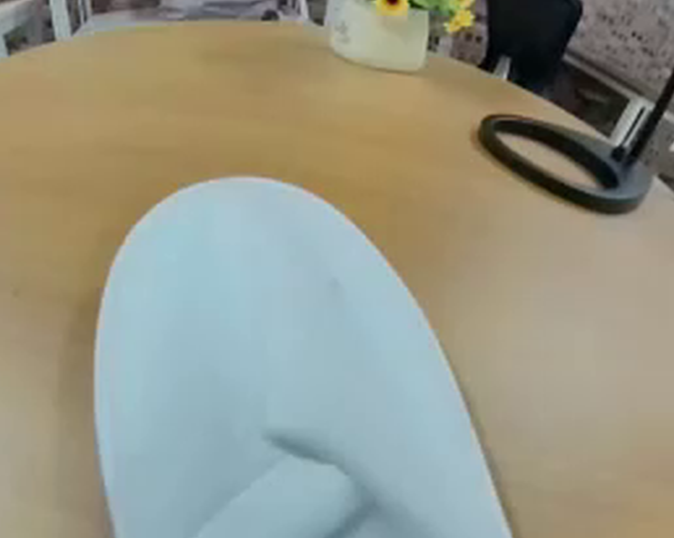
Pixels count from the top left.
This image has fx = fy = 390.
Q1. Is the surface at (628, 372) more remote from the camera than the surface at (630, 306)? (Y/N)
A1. N

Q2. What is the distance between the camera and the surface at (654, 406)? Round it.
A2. 18 cm

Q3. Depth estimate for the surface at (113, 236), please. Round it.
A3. 20 cm

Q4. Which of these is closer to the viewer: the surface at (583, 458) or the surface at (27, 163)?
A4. The surface at (583, 458)

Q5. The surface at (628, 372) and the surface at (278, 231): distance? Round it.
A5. 20 cm

